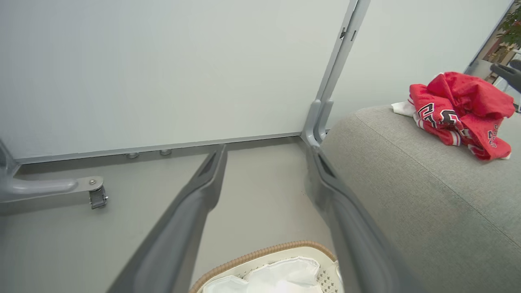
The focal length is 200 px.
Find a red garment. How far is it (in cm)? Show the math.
Location: (462, 106)
Edges: (449, 145), (478, 77)
Size in pixels = √((478 - 449)² + (145 - 77)²) = 74 px
Actual size ≈ 15.5 cm
Depth = focal length · actual size / size in pixels = 200 · 15.5 / 74 = 41.9 cm
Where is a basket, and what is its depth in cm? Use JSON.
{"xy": [310, 249], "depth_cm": 43.7}
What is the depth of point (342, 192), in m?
0.089
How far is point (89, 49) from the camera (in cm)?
45.0
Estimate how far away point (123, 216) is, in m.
0.563
